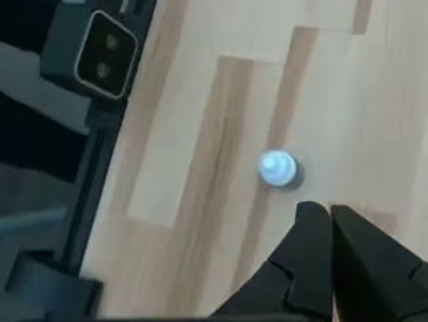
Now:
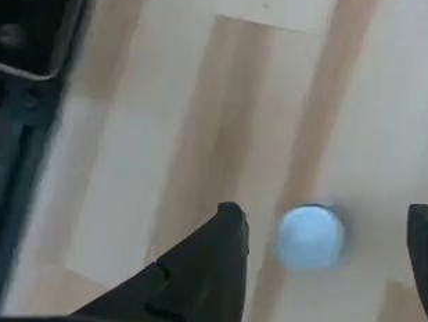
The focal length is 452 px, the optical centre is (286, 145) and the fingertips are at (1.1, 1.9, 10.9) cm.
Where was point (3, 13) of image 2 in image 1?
[100, 57]
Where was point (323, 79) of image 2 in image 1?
[284, 89]
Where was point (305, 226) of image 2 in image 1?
[275, 160]
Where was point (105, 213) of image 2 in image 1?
[154, 178]
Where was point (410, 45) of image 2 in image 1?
[333, 66]
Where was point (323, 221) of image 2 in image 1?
[286, 158]
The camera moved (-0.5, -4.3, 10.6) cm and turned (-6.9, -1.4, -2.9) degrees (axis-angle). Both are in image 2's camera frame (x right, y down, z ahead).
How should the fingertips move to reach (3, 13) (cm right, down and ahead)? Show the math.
Same point in image 1: (100, 57)
Lens distortion: small
Without the rotation = (100, 57) rotated by (6.9, 1.4, 2.9) degrees = (113, -9)
Shift in x = 113 − 3 = 110 px
Pixels from centre = 113 − 286 = -173 px
Depth = (focal length × move right − pixels from centre × move ahead) / shift = (452 × (-0.5) − (-173) × 10.6) / 110 = (-226 − (-1833.8)) / 110 = 1607.8 / 110 = 14.6 cm
Right of the camera = (x − centre x) × depth / focal length = (3 − 286) × 14.6 / 452 = -9.1 cm
Down from the camera = (y − centre y) × depth / focal length = (13 − 145) × 14.6 / 452 = -4.3 cm
From the fingertips = (right, down, depth) − fingertips = (-9.1, -4.3, 14.6) − (1.1, 1.9, 10.9) = (-10.2, -6.2, 3.7) cm
Between the fingers? no
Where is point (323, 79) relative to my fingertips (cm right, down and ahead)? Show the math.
Same point in image 1: (284, 89)
Lens distortion: small
Without the rotation = (284, 89) rotated by (6.9, 1.4, 2.9) degrees = (299, 33)
Shift in y = 33 − 79 = -46 px
Pixels from centre = 33 − 145 = -112 px
Depth = (focal length × move down − pixels from centre × move ahead) / shift = (452 × (-4.3) − (-112) × 10.6) / (-46) = (-1943.6 − (-1187.2)) / (-46) = -756.4 / (-46) = 16.4 cm
Right of the camera = (x − centre x) × depth / focal length = (323 − 286) × 16.4 / 452 = 1.3 cm
Down from the camera = (y − centre y) × depth / focal length = (79 − 145) × 16.4 / 452 = -2.4 cm
From the fingertips = (right, down, depth) − fingertips = (1.3, -2.4, 16.4) − (1.1, 1.9, 10.9) = (0.2, -4.3, 5.5) cm
Between the fingers? no
